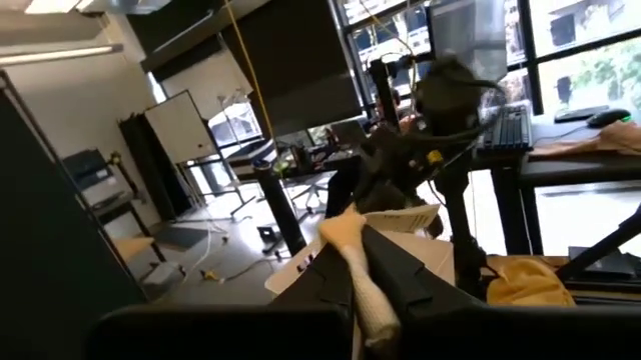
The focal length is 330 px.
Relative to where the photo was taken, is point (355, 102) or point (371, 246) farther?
point (355, 102)

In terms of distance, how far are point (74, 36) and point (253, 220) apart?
302.4 centimetres

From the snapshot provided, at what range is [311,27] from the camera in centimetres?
324.6

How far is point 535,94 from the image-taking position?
255.9 cm

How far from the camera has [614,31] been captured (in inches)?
91.65

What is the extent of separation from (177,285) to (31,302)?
7.083ft

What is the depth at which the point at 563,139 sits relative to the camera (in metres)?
1.07

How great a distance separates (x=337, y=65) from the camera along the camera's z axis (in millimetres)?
3300

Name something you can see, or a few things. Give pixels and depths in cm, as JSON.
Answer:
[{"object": "towel", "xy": [345, 229], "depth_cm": 9.5}]

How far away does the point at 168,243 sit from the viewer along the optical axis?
4.29 meters

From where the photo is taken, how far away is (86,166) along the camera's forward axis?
117.20 inches

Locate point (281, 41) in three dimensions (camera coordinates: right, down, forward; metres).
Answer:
(-0.435, -1.489, 3.399)

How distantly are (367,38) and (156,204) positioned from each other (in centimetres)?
367.1

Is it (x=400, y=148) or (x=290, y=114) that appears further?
(x=290, y=114)

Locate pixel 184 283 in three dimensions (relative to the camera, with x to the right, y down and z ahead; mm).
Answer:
(-1360, 990, 3168)

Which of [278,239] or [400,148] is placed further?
[278,239]

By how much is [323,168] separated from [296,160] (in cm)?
28.8

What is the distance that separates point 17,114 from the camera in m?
1.23
